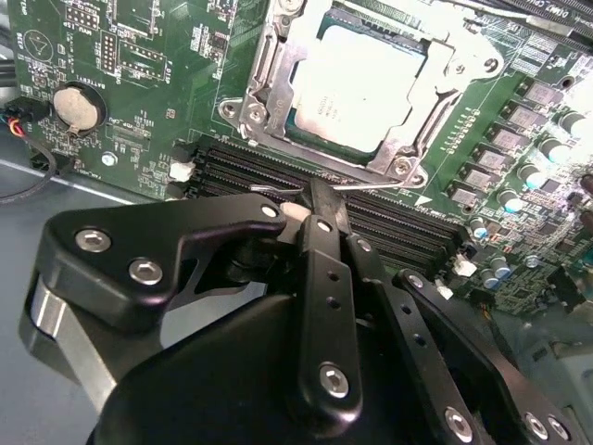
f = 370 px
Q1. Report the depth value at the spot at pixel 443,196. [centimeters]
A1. approx. 18.3 cm

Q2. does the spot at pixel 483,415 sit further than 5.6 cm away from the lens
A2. yes

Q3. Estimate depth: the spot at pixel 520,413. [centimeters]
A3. approx. 7.9 cm

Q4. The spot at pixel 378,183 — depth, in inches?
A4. approx. 7.1 in

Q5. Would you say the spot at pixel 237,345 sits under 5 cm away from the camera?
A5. no

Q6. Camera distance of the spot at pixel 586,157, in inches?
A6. approx. 6.5 in

